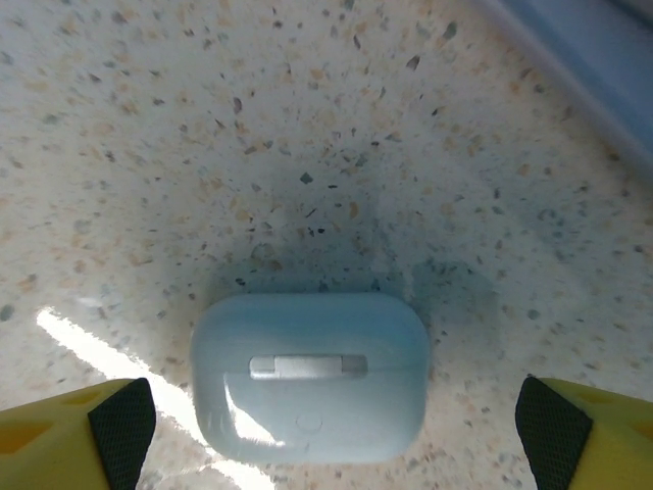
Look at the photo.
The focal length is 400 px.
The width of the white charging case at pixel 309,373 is 5.7 cm.
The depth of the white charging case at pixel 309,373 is 9.3 cm.
